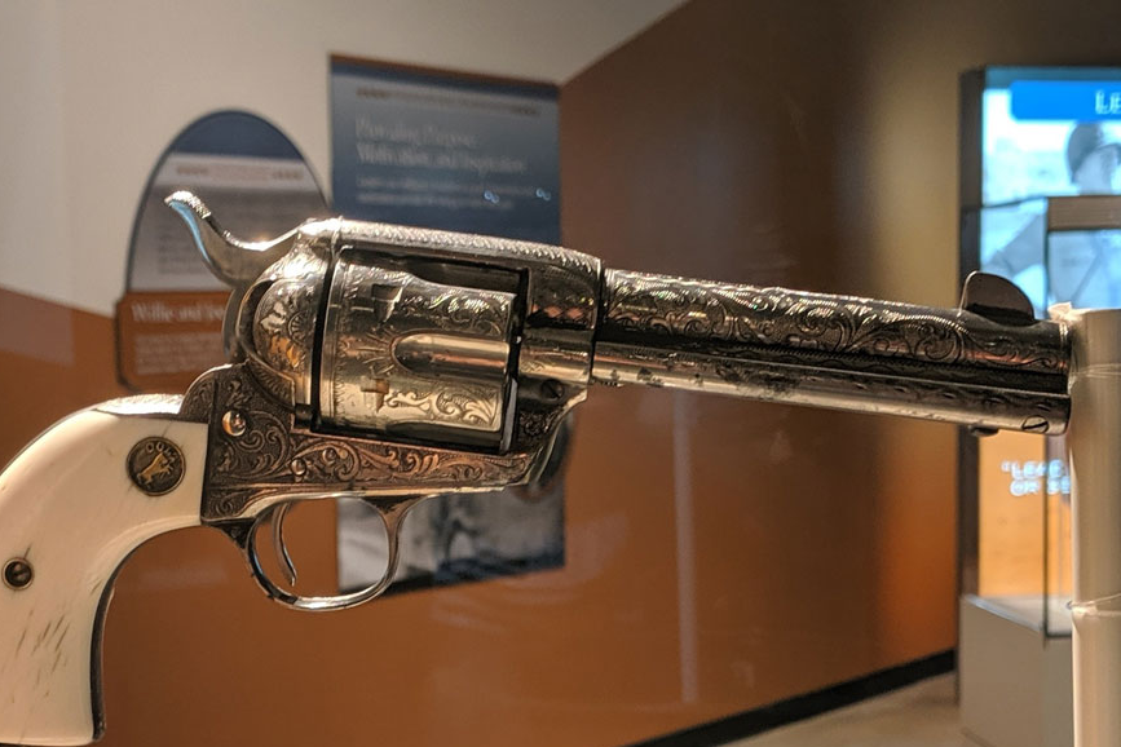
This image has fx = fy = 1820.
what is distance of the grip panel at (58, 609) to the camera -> 0.414 metres
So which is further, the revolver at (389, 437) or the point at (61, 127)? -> the point at (61, 127)
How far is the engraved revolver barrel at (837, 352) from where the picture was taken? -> 0.374 metres
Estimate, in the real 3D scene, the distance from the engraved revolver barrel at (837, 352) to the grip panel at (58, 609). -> 0.183 metres
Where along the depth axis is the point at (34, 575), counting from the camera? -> 0.413 metres
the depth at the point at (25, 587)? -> 0.413 metres
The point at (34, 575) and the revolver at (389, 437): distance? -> 0.088 metres
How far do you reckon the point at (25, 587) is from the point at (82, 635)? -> 0.017 metres
